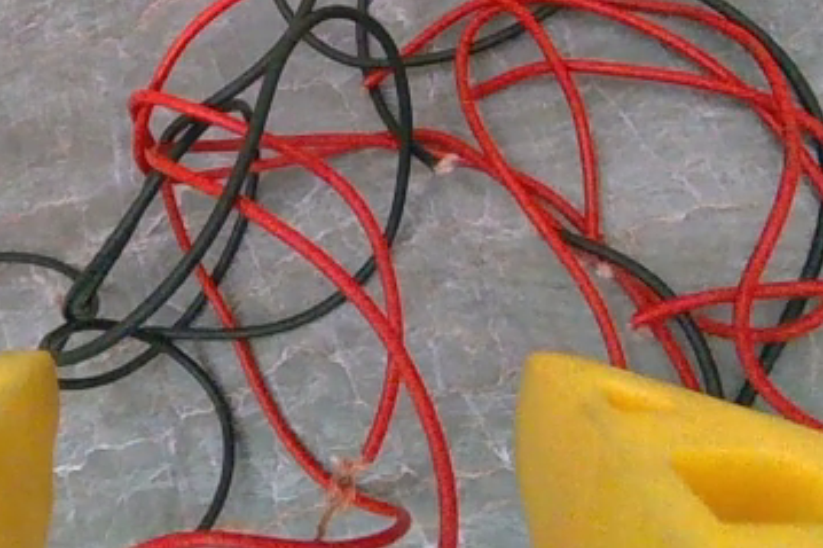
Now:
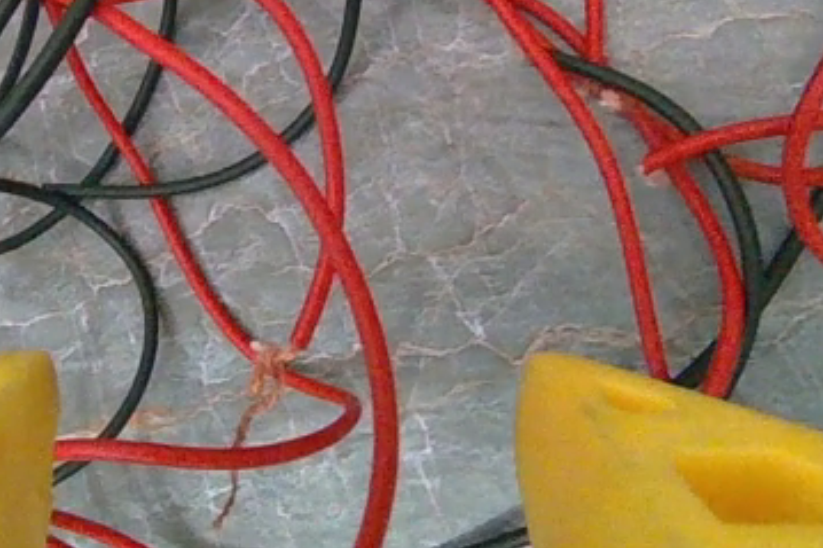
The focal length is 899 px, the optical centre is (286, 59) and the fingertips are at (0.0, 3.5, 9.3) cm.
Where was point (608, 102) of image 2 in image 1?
[603, 271]
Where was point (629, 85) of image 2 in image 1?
[618, 259]
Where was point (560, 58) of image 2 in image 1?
[565, 234]
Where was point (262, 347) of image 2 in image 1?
[325, 468]
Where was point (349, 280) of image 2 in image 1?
[415, 389]
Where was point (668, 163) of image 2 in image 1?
[650, 321]
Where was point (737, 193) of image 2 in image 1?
[703, 346]
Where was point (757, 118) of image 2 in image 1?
[719, 287]
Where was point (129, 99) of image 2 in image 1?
[216, 257]
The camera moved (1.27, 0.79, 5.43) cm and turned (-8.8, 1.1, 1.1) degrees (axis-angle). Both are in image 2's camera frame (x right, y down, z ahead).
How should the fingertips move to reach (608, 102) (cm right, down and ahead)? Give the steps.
Same point in image 1: (603, 271)
Lens distortion: small
Without the rotation = (603, 271) rotated by (8.8, -1.1, -1.1) degrees = (579, 123)
Disparity in x = 579 - 608 = -29 px
Pixels from centre = 579 - 286 = 293 px
Depth = (focal length × move right - pixels from centre × move ahead) / disparity = (899 × 1.27 - 293 × 5.43) / (-29) = (1141.73 - 1590.99) / (-29) = -449.26 / (-29) = 15.5 cm
Right of the camera = (x - centre x) × depth / focal length = (608 - 286) × 15.5 / 899 = 5.6 cm
Down from the camera = (y - centre y) × depth / focal length = (102 - 59) × 15.5 / 899 = 0.7 cm
From the fingertips = (right, down, depth) - fingertips = (5.6, 0.7, 15.5) - (0.0, 3.5, 9.3) = (5.6, -2.8, 6.2) cm
Between the fingers? no
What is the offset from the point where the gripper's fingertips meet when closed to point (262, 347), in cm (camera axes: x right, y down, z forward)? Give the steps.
Same point in image 1: (325, 468)
Lens distortion: small
Without the rotation = (325, 468) rotated by (8.8, -1.1, -1.1) degrees = (312, 310)
Disparity in x = 312 - 262 = 50 px
Pixels from centre = 312 - 286 = 26 px
Depth = (focal length × move right - pixels from centre × move ahead) / disparity = (899 × 1.27 - 26 × 5.43) / 50 = (1141.73 - 141.18) / 50 = 1000.55 / 50 = 20.0 cm
Right of the camera = (x - centre x) × depth / focal length = (262 - 286) × 20.0 / 899 = -0.5 cm
Down from the camera = (y - centre y) × depth / focal length = (347 - 59) × 20.0 / 899 = 6.4 cm
From the fingertips = (right, down, depth) - fingertips = (-0.5, 6.4, 20.0) - (0.0, 3.5, 9.3) = (-0.5, 2.9, 10.7) cm
Between the fingers? no
